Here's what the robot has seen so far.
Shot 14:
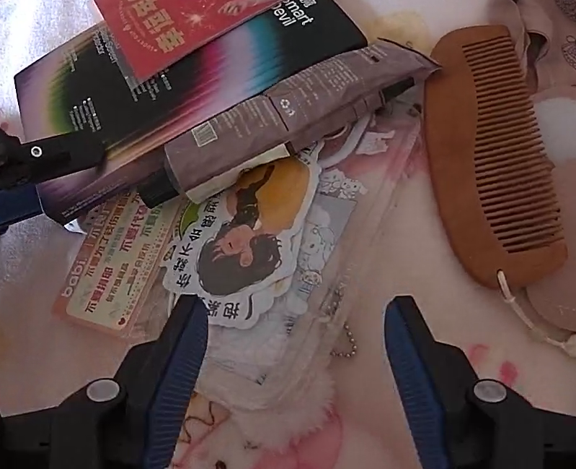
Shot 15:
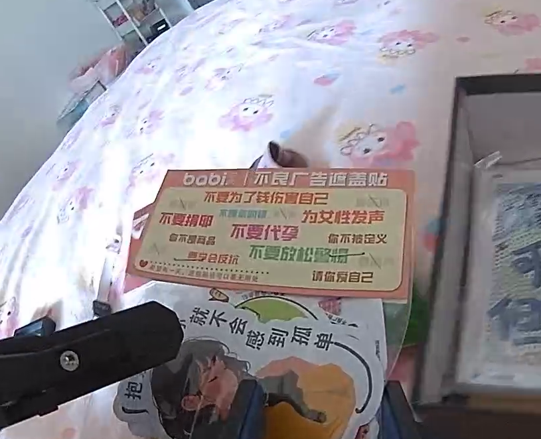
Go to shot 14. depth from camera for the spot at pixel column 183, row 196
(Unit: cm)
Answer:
I'd estimate 20.0cm.
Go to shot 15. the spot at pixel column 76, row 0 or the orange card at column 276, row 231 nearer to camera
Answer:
Looks like the orange card at column 276, row 231.
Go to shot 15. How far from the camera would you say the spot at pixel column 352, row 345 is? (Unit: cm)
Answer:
Around 12.1cm.
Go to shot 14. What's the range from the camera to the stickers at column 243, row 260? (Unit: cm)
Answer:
Around 17.4cm.
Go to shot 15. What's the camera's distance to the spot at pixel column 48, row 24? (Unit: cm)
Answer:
Its depth is about 195.9cm.
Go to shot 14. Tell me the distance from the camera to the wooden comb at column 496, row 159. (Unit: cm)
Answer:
It's 16.4cm away.
